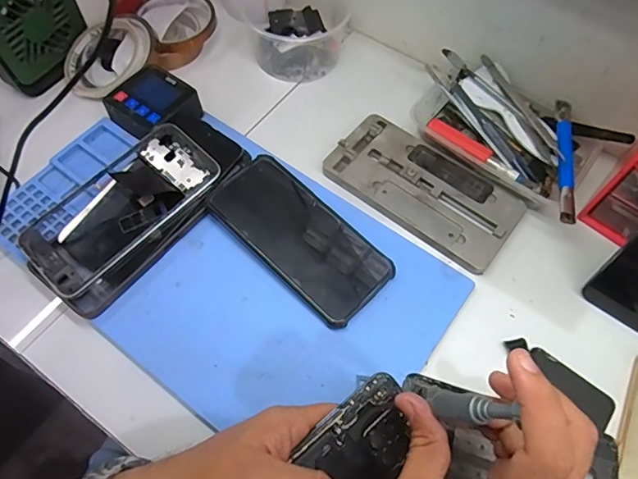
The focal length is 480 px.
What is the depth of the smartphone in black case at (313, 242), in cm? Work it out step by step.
Edge pixels: (235, 173), (368, 302)
Actual size across the view ≈ 16.1 cm
Size in the image = sqrt((368 - 235)^2 + (302 - 173)^2) = 185 px
Distance from the camera = focal length * actual size / size in the image = 480 * 16.1 / 185 = 41.8 cm
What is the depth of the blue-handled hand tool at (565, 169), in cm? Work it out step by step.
Edge pixels: (563, 100), (567, 224)
Actual size across the view ≈ 11.3 cm
Size in the image = sqrt((567 - 563)^2 + (224 - 100)^2) = 124 px
Distance from the camera = focal length * actual size / size in the image = 480 * 11.3 / 124 = 43.7 cm
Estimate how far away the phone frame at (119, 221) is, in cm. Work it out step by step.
Edge pixels: (39, 275), (204, 149)
Actual size across the view ≈ 17.8 cm
Size in the image = sqrt((204 - 39)^2 + (275 - 149)^2) = 208 px
Distance from the camera = focal length * actual size / size in the image = 480 * 17.8 / 208 = 41.1 cm
